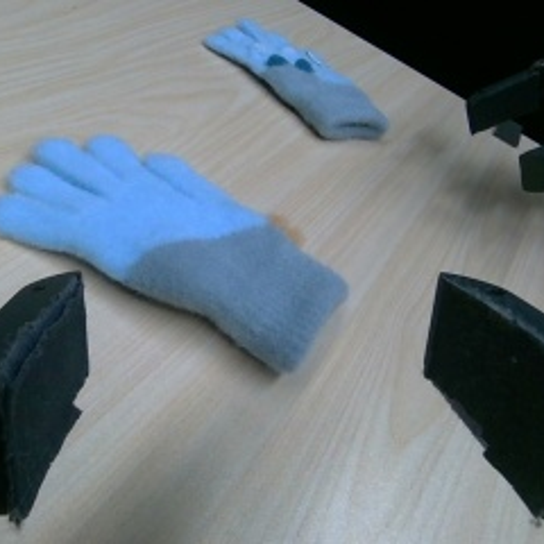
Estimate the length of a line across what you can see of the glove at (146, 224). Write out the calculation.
Physical size: about 12.7 cm
Opposite edges: (25, 165), (328, 314)
Size in pixels = sqrt((328 - 25)^2 + (314 - 165)^2) = 338 px
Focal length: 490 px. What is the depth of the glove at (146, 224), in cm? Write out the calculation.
Depth = focal length * physical size / size in pixels = 490 * 12.7 / 338 = 18.4 cm
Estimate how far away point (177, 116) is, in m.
0.26
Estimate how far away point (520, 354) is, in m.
0.07
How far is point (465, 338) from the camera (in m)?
0.09
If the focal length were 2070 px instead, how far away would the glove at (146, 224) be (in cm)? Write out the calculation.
Depth = focal length * physical size / size in pixels = 2070 * 12.7 / 338 = 77.8 cm
